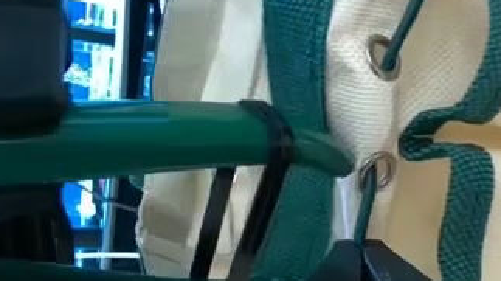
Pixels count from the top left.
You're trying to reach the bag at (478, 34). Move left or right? right
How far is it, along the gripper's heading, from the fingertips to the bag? 1.4 cm
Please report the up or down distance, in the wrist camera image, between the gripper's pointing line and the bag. 4.7 cm up
